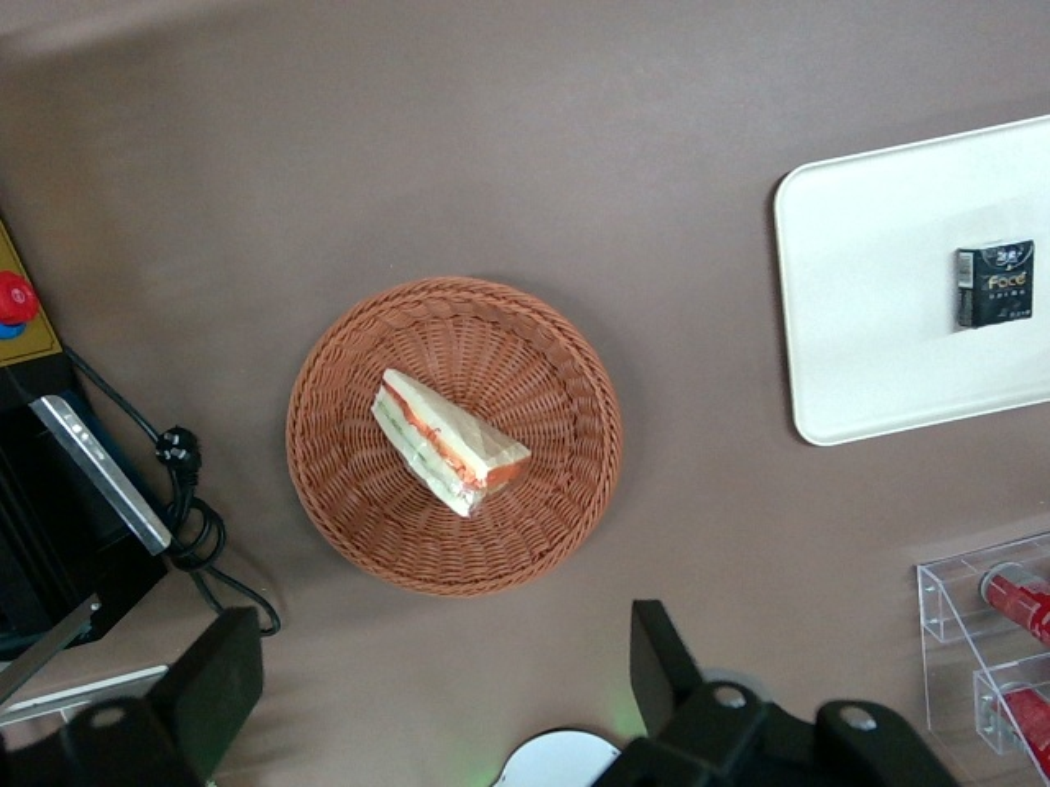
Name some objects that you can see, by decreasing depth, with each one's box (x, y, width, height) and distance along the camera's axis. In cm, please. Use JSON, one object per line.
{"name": "clear acrylic rack", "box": [917, 535, 133, 252], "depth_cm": 69.2}
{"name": "white tray", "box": [774, 116, 276, 330], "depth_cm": 57.8}
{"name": "brown wicker basket", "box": [287, 277, 335, 320], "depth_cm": 57.3}
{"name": "small black box", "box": [956, 241, 78, 87], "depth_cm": 56.7}
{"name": "wrapped sandwich", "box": [372, 369, 158, 147], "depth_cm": 49.3}

